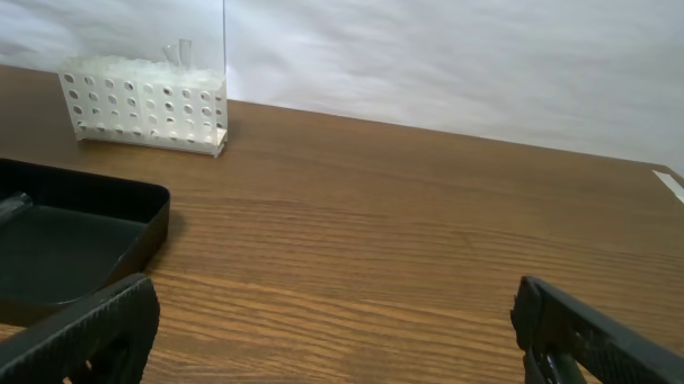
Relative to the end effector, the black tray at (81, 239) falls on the left.
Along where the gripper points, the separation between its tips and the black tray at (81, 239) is 18 centimetres.
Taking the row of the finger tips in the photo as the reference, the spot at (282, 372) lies below it.
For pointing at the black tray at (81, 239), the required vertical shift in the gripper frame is down.
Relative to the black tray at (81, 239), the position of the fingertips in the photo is lower.
